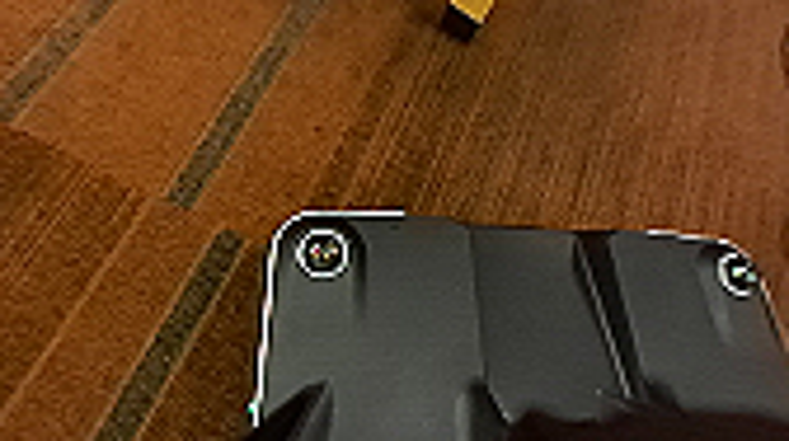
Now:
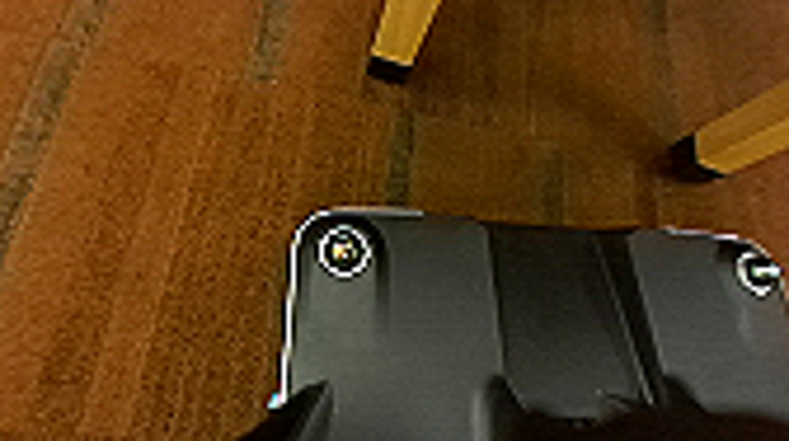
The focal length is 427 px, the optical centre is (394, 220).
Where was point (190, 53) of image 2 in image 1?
out of view
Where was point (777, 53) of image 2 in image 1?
out of view
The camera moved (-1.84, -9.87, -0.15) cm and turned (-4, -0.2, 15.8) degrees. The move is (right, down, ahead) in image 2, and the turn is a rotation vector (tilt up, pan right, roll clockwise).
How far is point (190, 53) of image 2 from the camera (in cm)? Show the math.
In image 1: out of view, so can't triangulate
Estimated depth ≈ 81.0 cm
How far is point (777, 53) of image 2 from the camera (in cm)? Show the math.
In image 1: out of view, so can't triangulate
Estimated depth ≈ 115.4 cm
